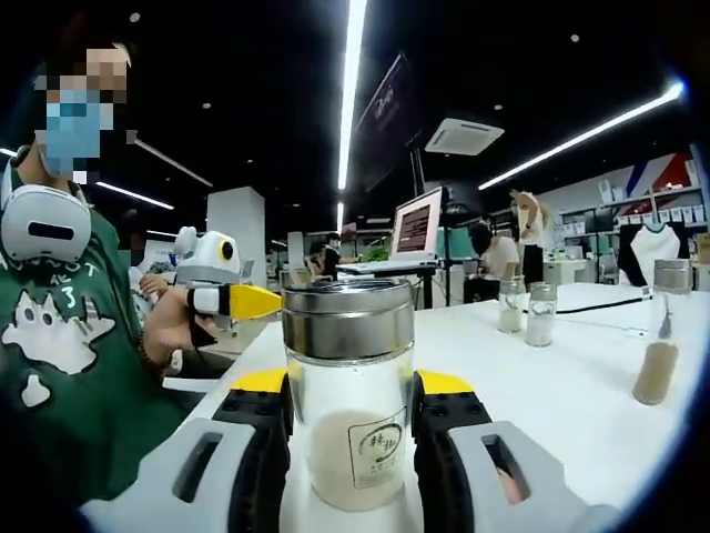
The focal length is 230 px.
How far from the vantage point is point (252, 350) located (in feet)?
1.067

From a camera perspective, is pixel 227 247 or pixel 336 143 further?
pixel 336 143

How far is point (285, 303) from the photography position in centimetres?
8.2

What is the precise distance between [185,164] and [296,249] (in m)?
3.000

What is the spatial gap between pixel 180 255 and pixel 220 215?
4594 mm

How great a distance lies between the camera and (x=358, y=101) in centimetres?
218.1

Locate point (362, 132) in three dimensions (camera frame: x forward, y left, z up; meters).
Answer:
(0.972, -0.045, 0.628)

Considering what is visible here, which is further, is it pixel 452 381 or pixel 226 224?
pixel 226 224

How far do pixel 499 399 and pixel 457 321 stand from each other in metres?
0.292

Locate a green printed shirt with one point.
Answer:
[54, 368]

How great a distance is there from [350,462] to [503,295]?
1.188 feet

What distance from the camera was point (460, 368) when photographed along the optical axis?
23.8 cm

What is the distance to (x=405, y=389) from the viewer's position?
0.266 feet

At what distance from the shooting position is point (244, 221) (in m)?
4.093

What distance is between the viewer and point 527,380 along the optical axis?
0.563ft

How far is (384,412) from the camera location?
0.075m

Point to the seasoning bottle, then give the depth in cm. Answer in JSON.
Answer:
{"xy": [351, 399], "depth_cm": 7.3}

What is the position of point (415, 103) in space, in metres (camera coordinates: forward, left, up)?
(0.570, -0.191, 0.495)

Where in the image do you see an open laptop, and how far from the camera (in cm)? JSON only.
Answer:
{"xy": [416, 228], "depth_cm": 80.2}

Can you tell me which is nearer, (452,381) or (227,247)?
(452,381)
